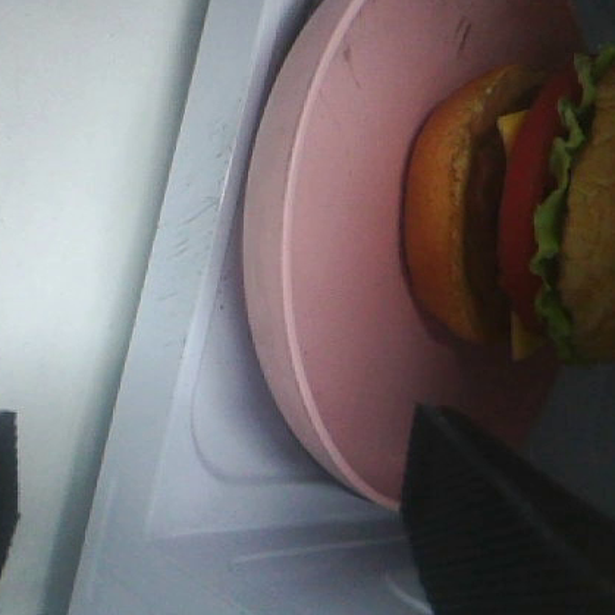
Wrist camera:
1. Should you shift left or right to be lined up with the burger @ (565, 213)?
right
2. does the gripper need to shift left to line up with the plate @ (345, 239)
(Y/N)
N
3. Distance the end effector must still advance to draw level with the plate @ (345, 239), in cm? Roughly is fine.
15
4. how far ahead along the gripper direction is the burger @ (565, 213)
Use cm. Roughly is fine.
11
